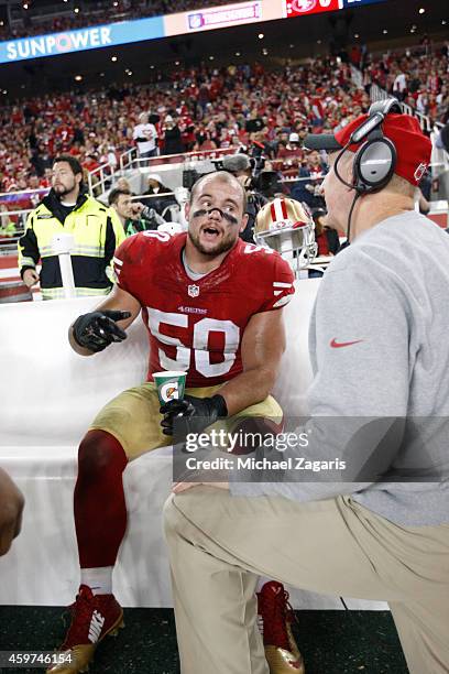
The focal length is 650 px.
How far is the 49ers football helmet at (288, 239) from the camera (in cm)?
253.5
